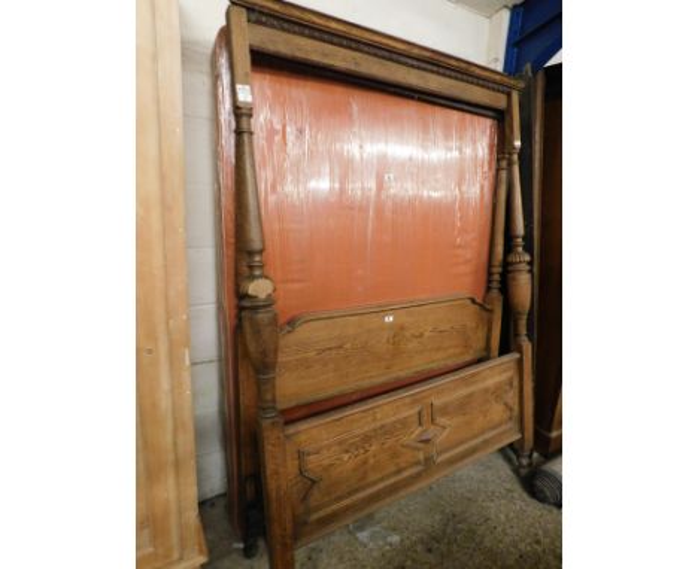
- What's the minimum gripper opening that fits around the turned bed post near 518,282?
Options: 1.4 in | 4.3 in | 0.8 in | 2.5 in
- 4.3 in
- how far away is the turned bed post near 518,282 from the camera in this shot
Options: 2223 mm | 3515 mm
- 2223 mm
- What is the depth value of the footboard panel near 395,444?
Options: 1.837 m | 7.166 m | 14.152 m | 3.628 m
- 1.837 m
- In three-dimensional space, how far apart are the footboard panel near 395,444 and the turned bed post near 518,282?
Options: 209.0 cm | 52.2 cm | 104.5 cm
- 104.5 cm
